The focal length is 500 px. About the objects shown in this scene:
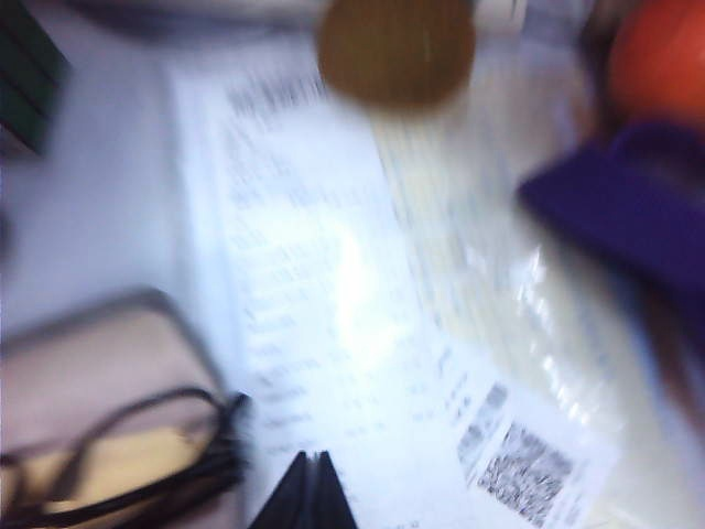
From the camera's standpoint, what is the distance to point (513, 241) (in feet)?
0.741

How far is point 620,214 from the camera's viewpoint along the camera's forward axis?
0.181 meters

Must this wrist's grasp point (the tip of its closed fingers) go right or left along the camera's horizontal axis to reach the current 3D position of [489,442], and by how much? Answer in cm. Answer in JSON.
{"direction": "right", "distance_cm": 6.1}

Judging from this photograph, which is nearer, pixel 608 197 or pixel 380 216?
pixel 608 197

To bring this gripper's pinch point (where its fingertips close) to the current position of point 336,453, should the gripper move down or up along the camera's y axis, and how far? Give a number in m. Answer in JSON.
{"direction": "down", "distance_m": 0.039}

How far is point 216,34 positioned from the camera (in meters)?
0.265

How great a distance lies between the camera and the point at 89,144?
0.251 metres

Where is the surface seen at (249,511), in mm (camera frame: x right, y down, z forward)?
(-43, 97, 196)

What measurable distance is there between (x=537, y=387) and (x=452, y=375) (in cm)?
3.5

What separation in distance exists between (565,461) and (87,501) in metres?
0.181

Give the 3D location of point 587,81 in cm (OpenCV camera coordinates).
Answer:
(11.6, -9.2, 25.5)

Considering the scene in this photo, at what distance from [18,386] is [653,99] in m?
0.292

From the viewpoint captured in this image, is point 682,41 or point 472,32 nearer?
point 682,41

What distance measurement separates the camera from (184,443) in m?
0.192

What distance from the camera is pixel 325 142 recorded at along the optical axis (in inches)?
9.55

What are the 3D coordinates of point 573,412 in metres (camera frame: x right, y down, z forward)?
(0.087, 0.061, 0.203)

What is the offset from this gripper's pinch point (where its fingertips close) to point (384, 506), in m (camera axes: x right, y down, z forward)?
(0.019, 0.057, 0.098)

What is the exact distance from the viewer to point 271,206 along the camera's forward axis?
233 mm

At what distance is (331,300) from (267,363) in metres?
0.038

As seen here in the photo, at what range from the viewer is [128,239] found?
0.236 m

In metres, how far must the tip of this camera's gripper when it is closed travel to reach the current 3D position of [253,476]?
0.119

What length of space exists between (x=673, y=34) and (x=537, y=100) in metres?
0.066

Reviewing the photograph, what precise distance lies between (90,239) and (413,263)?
0.496 feet

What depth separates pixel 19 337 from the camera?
0.222m

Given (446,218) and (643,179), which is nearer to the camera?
(643,179)
